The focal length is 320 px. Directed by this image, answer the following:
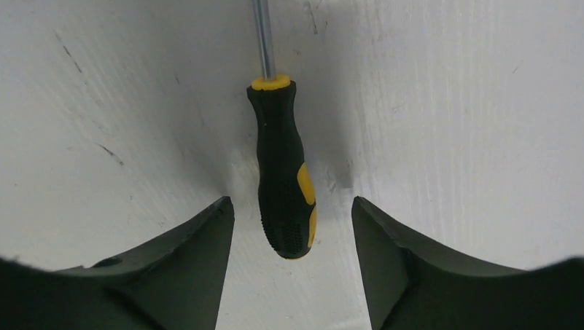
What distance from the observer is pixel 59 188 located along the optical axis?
0.146 m

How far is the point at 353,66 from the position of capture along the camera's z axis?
0.123 m

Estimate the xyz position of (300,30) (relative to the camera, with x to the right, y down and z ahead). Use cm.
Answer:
(0.3, -4.9, 11.5)

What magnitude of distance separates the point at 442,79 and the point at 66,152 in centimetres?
16.3

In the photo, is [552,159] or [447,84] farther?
[552,159]

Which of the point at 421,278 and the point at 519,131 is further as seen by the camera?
the point at 519,131

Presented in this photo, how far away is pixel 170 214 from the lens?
0.160 meters

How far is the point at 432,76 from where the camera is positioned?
0.420 feet

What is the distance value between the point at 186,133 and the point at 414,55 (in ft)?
0.324

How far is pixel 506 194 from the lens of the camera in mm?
169

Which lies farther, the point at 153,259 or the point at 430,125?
the point at 430,125

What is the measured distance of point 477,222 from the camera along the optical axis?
7.05 inches

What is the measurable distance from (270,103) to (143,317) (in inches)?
3.13

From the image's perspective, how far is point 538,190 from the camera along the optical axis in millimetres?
169

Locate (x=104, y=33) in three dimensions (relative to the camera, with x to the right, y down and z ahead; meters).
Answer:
(-0.066, -0.046, 0.111)

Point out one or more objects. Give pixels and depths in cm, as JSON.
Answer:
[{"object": "screwdriver", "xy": [281, 173], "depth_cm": 12.7}]

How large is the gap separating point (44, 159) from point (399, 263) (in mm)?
149

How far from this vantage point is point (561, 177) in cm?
16.4
